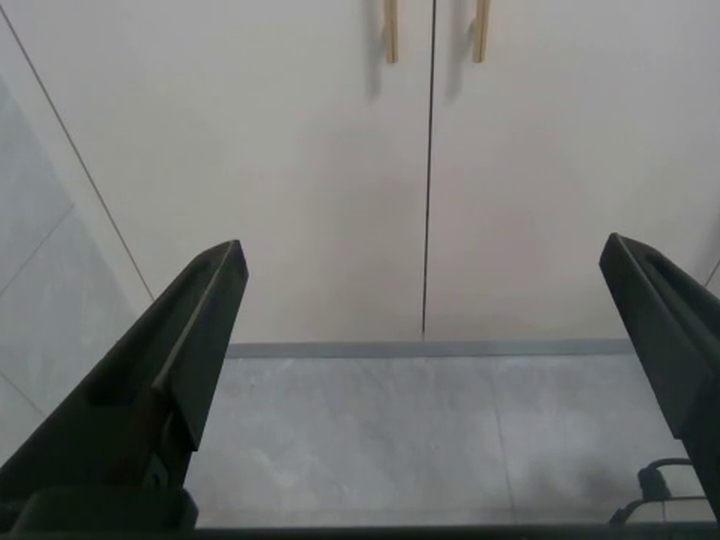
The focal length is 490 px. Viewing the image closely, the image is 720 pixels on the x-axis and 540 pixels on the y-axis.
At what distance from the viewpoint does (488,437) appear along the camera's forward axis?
754 mm

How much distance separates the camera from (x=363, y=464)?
73.2 centimetres

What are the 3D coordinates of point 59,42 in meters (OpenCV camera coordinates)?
(-0.278, -0.210, 0.465)

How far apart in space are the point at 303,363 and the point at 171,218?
0.38 metres

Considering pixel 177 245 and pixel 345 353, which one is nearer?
pixel 177 245

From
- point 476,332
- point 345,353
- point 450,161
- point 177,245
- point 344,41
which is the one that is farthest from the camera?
point 345,353

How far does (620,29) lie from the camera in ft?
1.42

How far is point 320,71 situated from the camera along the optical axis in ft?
1.54

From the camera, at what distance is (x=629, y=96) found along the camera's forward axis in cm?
47.5

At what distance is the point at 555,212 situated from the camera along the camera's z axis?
0.58m

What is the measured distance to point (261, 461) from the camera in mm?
742

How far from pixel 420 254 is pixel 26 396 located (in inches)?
18.89

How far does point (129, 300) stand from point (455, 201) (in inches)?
18.83

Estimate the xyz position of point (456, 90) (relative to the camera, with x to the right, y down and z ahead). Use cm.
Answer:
(9.6, -17.8, 47.8)

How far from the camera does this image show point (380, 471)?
724 mm

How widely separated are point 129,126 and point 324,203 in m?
0.22

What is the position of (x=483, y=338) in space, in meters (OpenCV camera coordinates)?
(0.196, 0.107, 0.758)

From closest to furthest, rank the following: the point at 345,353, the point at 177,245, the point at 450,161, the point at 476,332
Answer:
1. the point at 450,161
2. the point at 177,245
3. the point at 476,332
4. the point at 345,353

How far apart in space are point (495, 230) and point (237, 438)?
0.51m

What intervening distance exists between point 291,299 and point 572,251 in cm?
38.9

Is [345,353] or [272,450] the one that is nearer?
[272,450]

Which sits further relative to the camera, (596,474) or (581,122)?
(596,474)

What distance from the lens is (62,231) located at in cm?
59.2
